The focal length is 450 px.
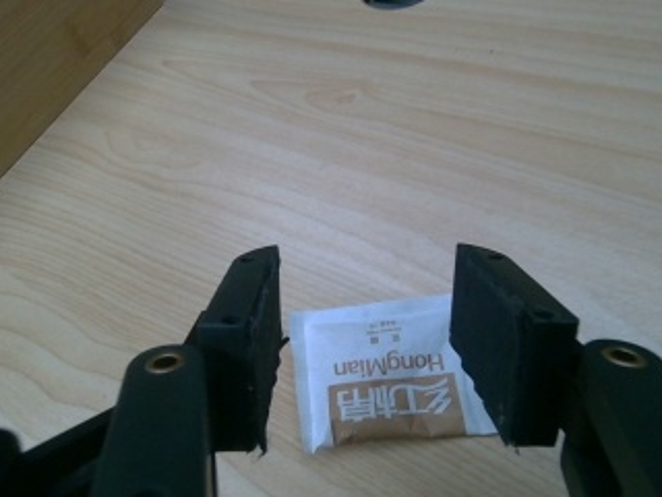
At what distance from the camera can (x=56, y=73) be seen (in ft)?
0.927

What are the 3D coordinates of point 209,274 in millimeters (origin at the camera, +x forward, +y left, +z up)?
(201, 54, -12)

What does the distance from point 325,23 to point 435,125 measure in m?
0.111

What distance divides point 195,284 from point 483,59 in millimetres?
180

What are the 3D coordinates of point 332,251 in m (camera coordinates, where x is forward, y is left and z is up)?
(0.192, 0.000, -0.001)

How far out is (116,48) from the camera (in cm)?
31.1

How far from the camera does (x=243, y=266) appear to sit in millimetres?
93

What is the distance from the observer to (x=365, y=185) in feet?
0.674

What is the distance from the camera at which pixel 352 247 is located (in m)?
0.191

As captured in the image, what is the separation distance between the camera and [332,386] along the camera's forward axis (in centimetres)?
15.6

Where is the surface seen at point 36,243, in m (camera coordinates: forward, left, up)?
(0.237, 0.157, 0.003)

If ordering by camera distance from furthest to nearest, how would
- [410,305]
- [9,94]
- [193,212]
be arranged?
[9,94] > [193,212] > [410,305]

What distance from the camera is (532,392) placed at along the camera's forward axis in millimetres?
74

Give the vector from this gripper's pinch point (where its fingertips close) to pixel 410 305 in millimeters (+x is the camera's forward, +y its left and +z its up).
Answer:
(55, -21, -15)

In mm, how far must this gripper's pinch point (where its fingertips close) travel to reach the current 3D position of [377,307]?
61

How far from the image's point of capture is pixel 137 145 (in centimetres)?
25.8

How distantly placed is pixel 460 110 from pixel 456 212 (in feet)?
0.191

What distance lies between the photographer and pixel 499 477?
0.138 metres

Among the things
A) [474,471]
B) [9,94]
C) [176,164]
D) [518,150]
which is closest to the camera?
[474,471]

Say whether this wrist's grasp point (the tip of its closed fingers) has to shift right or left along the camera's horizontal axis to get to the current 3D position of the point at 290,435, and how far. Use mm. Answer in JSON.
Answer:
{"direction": "left", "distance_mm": 23}

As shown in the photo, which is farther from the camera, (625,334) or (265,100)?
(265,100)

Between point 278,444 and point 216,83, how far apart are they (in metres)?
0.207

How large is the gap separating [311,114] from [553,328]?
0.191 metres

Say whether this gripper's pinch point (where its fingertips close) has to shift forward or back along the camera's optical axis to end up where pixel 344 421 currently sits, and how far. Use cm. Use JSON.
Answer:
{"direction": "forward", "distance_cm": 3.6}

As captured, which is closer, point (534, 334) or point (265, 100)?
point (534, 334)

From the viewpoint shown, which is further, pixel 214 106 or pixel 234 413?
pixel 214 106

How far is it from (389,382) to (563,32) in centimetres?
19.6
